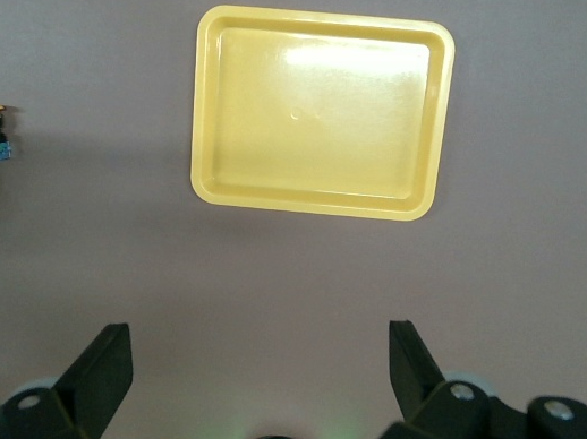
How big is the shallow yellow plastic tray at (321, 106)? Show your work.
Physical size ≈ 33.1 cm
Edges: (195, 102), (443, 123)
Size in pixels = √((443 − 195)² + (123 − 102)²) = 249 px
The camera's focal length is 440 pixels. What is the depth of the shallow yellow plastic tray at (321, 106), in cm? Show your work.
Depth = focal length × physical size / size in pixels = 440 × 33.1 / 249 = 58.5 cm
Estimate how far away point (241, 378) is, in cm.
68.0
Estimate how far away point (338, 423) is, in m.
0.686
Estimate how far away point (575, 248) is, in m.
0.620
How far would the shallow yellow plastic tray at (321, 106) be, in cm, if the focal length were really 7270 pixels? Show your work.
Depth = focal length × physical size / size in pixels = 7270 × 33.1 / 249 = 966.4 cm
